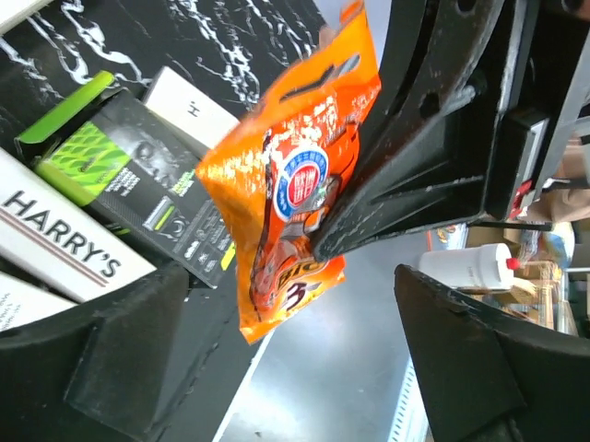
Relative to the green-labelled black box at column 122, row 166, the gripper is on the right.
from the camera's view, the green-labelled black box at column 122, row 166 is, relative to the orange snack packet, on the left.
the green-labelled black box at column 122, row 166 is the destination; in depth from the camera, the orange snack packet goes farther
